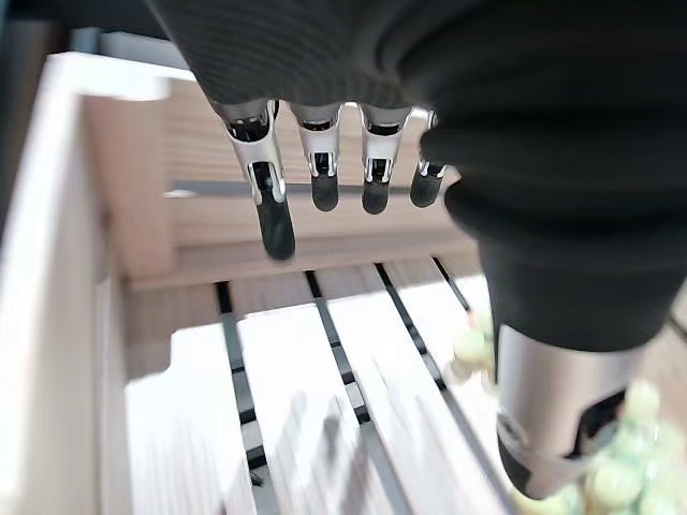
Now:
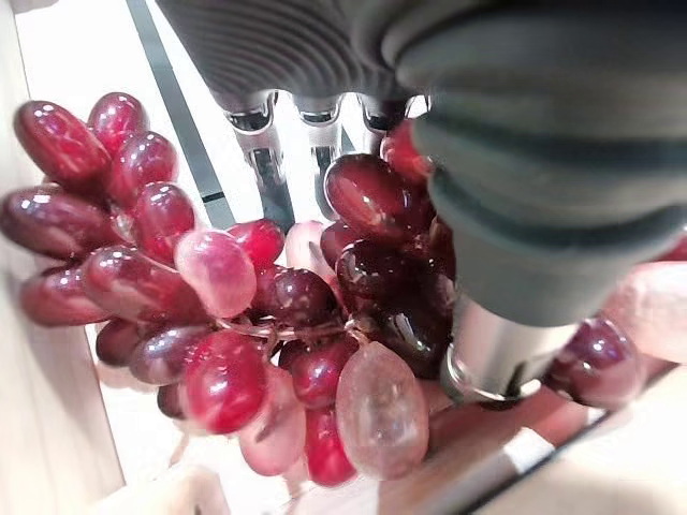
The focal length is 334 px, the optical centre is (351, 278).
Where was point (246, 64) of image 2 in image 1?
on the gripper
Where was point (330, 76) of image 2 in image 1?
on the gripper
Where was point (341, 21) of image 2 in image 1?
on the gripper
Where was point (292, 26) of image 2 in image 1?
on the gripper
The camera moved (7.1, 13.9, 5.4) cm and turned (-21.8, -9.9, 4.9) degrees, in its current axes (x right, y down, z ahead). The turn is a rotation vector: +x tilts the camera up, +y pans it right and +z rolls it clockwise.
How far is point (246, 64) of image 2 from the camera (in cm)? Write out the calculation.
In image 1: it moves with the camera, so can't triangulate
Depth ≈ 7.3 cm
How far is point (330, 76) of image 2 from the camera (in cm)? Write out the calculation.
In image 1: it moves with the camera, so can't triangulate
Depth ≈ 7.5 cm
